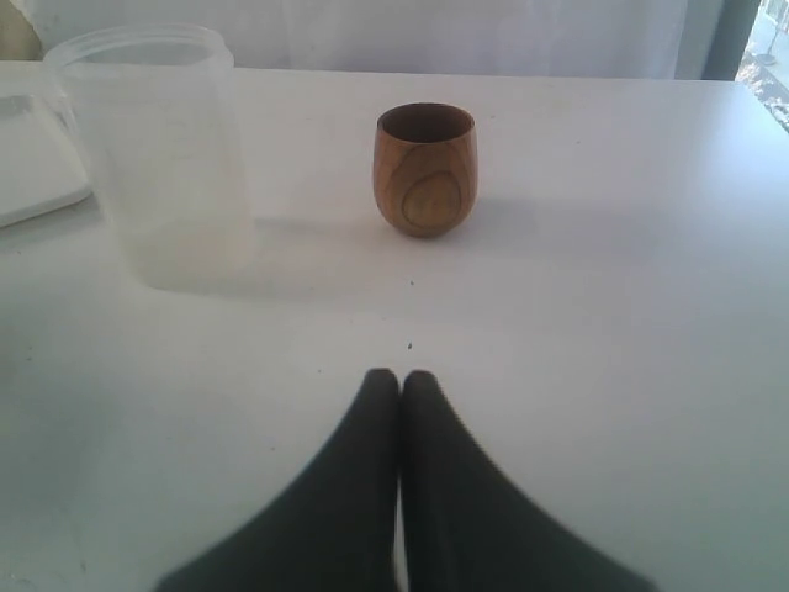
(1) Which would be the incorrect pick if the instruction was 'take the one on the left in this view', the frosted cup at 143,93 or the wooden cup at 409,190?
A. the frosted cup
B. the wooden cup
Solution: B
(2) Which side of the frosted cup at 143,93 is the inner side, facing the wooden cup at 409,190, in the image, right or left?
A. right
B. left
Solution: A
